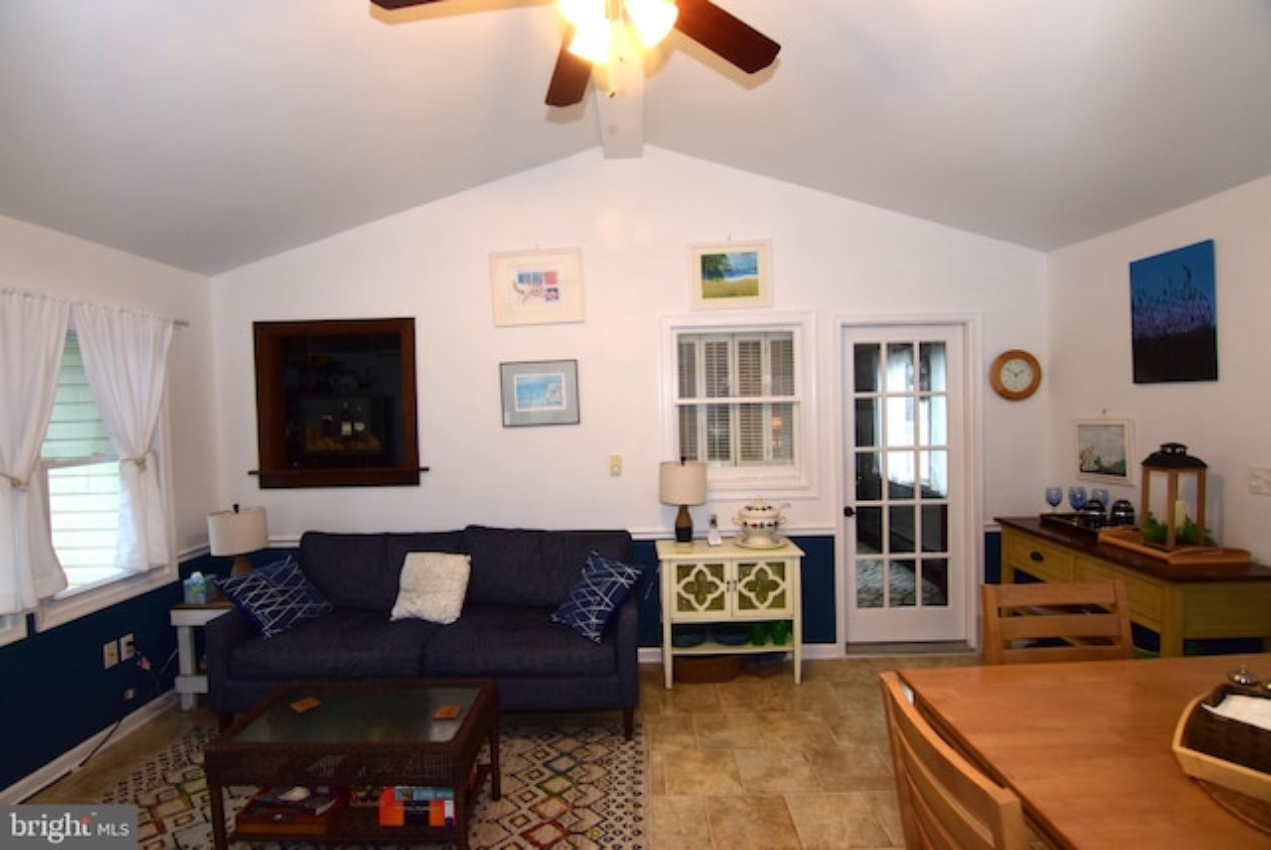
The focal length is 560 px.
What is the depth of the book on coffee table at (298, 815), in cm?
189.3
